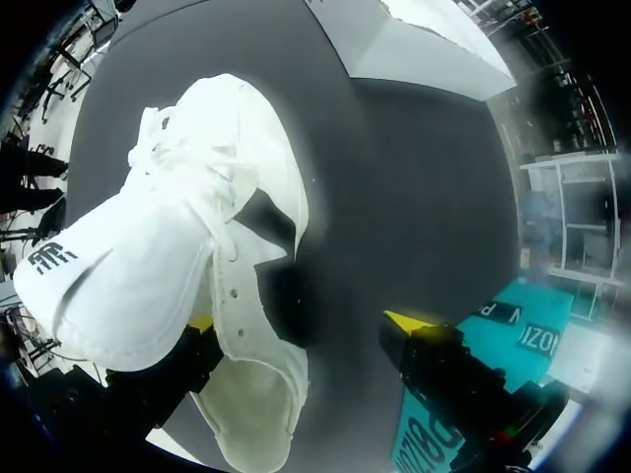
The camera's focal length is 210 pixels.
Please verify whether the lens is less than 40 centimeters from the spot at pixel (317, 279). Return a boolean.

true

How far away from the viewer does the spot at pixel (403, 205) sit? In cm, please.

19.4 centimeters

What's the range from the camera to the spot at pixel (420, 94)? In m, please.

0.192 meters

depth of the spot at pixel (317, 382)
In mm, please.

191 millimeters

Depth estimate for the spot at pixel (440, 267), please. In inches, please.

8.1 inches

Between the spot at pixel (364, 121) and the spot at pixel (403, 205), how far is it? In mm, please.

95 millimeters

